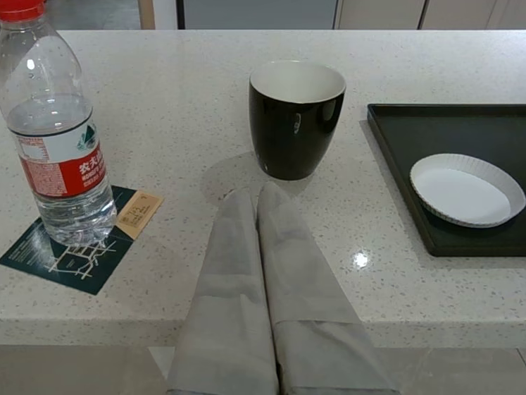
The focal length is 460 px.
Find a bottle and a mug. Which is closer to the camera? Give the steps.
Bottle: pixel (44, 104), depth ≈ 31.6 cm
Mug: pixel (298, 89), depth ≈ 48.1 cm
Compare the depths: 31.6 < 48.1
Answer: bottle
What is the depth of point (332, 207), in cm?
45.3
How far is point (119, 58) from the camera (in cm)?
72.7
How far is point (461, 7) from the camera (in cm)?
189.7
